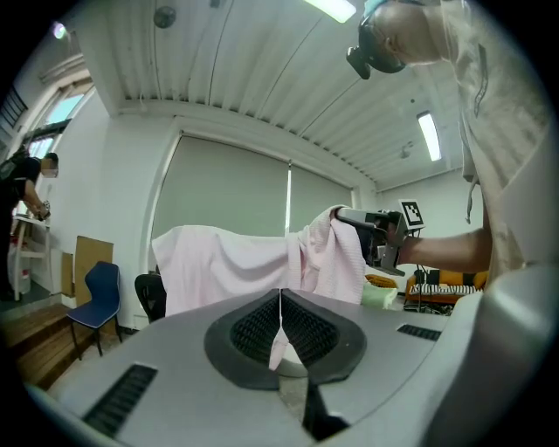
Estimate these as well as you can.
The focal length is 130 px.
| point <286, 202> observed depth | 2.05 meters |
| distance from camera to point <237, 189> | 1.72 meters |
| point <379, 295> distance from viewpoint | 1.20 meters |
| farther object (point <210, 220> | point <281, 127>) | point <281, 127> |
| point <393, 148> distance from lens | 1.80 meters |
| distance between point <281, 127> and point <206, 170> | 1.31 meters |
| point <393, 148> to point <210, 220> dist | 3.29 meters |
